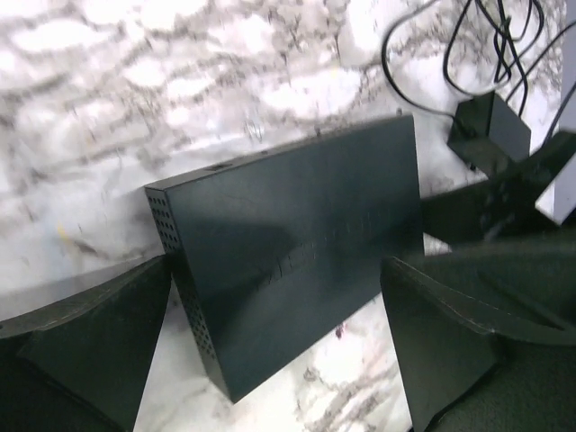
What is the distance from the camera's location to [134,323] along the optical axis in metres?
0.115

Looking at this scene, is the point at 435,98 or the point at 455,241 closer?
the point at 455,241

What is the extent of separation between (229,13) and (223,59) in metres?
0.021

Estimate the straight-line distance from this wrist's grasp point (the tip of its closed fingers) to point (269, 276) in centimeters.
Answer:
1.1

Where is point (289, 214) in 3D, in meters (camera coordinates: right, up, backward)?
(-0.001, 0.003, -0.160)

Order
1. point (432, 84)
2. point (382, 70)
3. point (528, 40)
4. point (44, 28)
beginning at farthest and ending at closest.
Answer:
point (528, 40) → point (432, 84) → point (382, 70) → point (44, 28)

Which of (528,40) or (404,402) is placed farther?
(528,40)

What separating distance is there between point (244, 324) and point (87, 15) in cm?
13.2

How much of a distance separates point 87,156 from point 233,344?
9.4cm

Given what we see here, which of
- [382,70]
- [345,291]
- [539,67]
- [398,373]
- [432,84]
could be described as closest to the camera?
[345,291]

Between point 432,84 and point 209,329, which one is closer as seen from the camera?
point 209,329

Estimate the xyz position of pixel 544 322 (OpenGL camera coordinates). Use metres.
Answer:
(0.104, -0.042, -0.143)

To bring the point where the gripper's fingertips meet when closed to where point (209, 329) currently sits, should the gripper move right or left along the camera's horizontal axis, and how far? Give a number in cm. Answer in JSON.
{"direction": "left", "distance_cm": 2.6}

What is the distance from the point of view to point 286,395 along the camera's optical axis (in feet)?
0.691

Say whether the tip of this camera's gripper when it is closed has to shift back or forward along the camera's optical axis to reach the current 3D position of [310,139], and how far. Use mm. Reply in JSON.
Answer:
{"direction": "forward", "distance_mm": 33}

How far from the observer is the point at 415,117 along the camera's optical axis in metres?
0.259

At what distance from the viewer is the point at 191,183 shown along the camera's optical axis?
12.9 cm

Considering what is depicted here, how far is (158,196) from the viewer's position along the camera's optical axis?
0.428 ft

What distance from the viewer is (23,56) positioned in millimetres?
114

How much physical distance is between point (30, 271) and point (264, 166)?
0.094m

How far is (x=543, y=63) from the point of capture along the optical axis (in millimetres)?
410

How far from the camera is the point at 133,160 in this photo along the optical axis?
140mm

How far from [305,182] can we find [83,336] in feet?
0.352

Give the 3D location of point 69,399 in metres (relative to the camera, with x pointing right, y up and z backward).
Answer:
(-0.052, -0.042, -0.081)

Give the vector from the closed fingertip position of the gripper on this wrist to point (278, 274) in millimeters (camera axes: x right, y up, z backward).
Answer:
(1, -6, -12)

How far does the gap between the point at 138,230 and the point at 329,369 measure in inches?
6.20

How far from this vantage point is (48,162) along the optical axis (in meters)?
0.122
